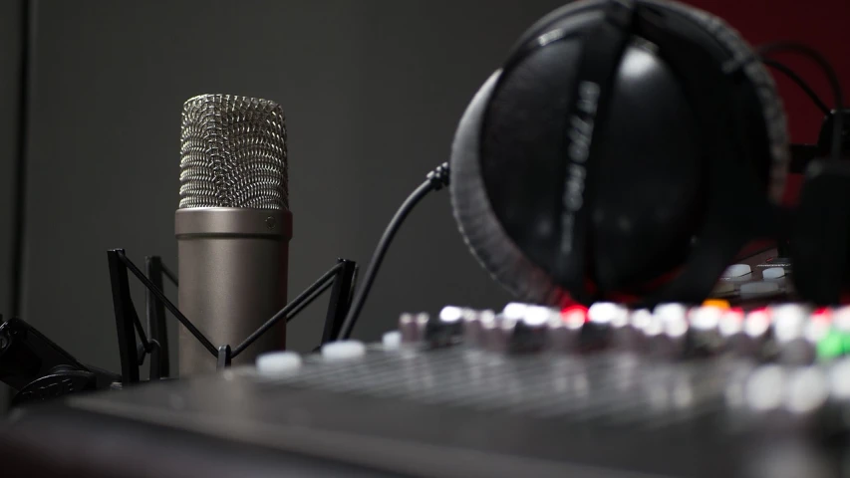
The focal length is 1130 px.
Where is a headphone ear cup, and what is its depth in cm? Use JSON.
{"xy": [484, 216], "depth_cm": 41.6}
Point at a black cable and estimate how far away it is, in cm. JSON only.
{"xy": [386, 240], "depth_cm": 48.1}
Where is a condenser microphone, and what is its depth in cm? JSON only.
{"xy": [232, 224], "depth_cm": 48.7}
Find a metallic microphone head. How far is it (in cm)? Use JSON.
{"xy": [233, 153], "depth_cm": 51.2}
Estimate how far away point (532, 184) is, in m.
0.381
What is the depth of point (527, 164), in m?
0.382
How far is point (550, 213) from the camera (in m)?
0.378
